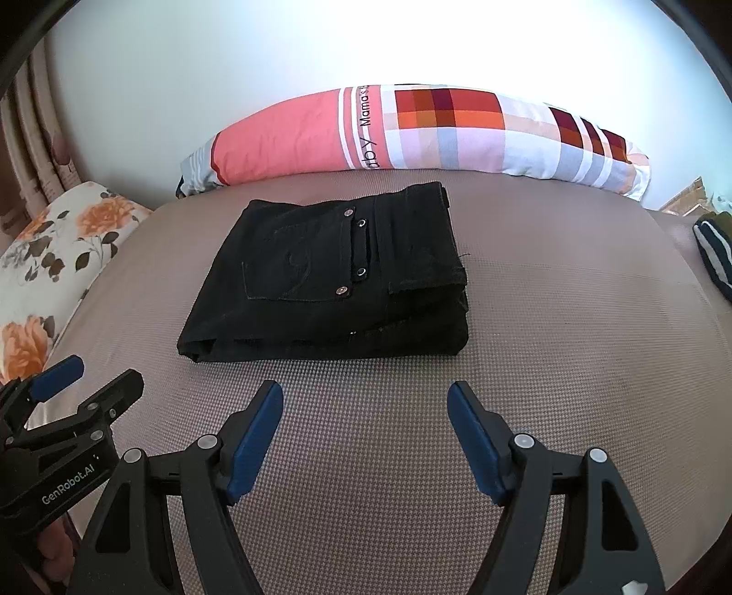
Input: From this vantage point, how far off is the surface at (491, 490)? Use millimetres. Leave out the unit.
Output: 63
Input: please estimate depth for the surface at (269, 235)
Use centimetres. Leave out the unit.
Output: 30.8
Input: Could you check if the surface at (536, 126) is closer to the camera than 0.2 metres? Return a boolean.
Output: false
